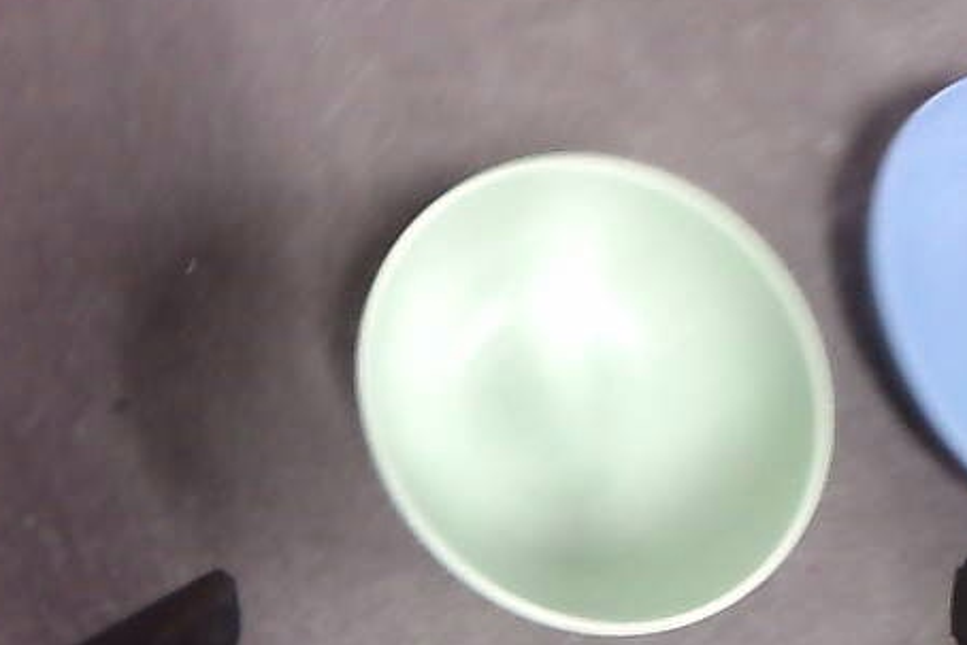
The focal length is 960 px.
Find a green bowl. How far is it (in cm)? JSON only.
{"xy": [595, 397], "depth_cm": 31.3}
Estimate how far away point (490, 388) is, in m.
0.30
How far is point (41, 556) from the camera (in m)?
0.26
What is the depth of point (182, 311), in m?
0.29
